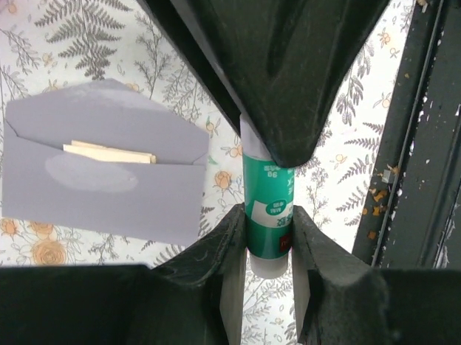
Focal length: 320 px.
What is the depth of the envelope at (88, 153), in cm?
34.7
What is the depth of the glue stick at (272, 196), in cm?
12.0
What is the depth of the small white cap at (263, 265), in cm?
13.0
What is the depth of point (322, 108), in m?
0.094
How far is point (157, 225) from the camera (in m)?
0.351
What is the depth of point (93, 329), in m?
0.030
